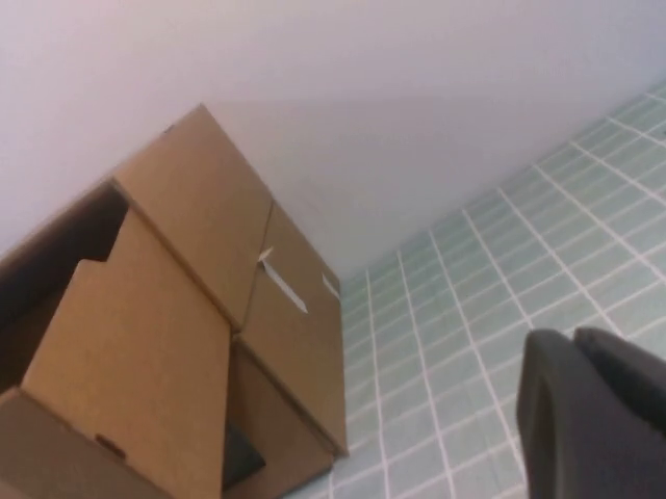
how much farther is the white wall at (416, 84) compared to point (207, 461)
Measure in centimetres. Leave out the unit.

41.0

how much farther is point (215, 129) compared to point (378, 426)
Measure in centimetres. Leave out the unit.

21.0

how much farther is point (460, 164) compared to point (200, 447)
Measure in centimetres. Leave out the unit.

45.2

